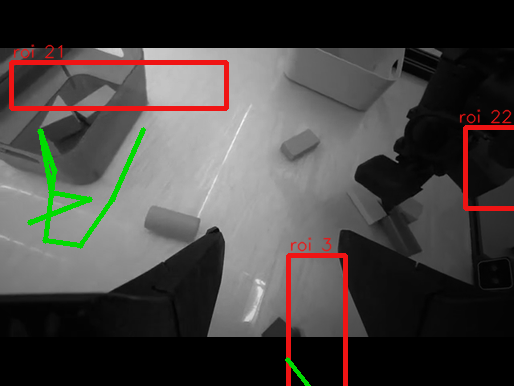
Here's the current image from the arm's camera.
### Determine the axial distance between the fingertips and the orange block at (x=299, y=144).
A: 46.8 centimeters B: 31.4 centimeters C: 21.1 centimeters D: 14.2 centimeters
B: 31.4 centimeters

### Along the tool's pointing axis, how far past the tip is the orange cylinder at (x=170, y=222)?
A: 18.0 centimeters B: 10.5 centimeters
A: 18.0 centimeters

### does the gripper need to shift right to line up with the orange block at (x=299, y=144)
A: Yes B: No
A: Yes

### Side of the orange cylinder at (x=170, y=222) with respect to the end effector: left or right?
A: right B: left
B: left

